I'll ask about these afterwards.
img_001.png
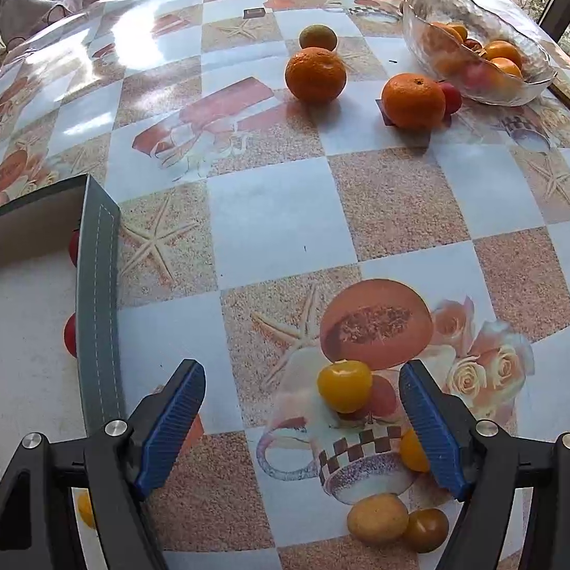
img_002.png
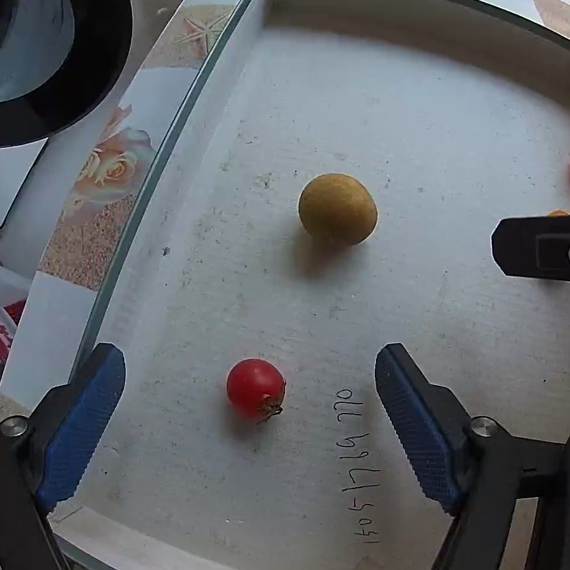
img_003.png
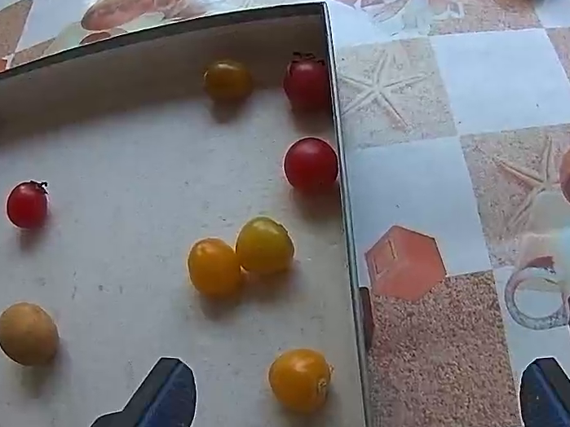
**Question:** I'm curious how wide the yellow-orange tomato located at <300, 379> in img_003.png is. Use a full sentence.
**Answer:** Measured across, the yellow-orange tomato located at <300, 379> in img_003.png comes to 2.2 centimetres.

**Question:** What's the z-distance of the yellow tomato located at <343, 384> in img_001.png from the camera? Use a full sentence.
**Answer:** Relative to the camera, the yellow tomato located at <343, 384> in img_001.png sits at a depth of 11.7 centimetres.

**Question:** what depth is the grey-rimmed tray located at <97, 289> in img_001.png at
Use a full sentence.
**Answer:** The distance between the lens and the grey-rimmed tray located at <97, 289> in img_001.png is 12.1 centimetres.

